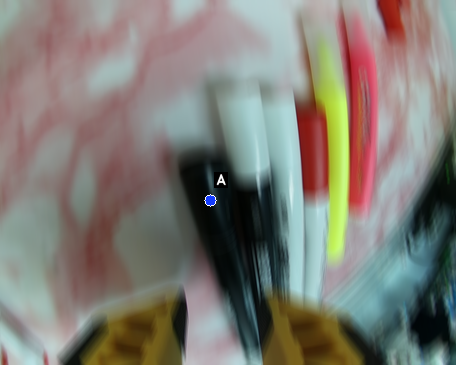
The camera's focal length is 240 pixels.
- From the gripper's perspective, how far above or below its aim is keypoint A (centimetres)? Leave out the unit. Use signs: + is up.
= +4
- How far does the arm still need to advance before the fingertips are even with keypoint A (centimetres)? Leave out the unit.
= 1
